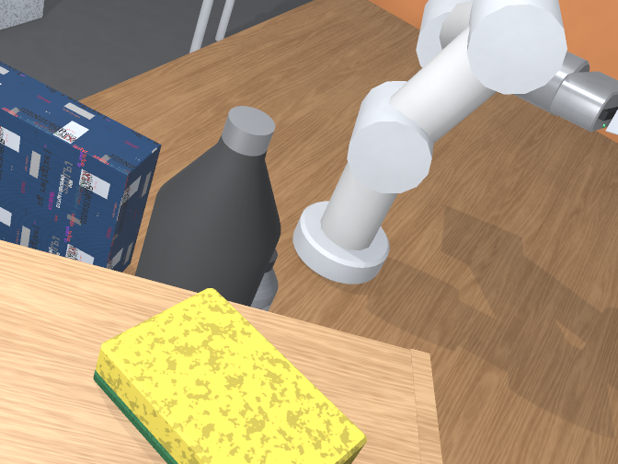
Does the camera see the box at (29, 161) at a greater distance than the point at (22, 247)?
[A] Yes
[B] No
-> [A] Yes
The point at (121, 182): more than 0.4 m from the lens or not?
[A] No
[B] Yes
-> [B] Yes
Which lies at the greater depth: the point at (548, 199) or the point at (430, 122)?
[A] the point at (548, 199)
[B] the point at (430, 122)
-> [A] the point at (548, 199)
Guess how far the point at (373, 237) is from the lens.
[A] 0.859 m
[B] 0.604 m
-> [A] 0.859 m
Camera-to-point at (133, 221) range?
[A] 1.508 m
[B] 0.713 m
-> [B] 0.713 m
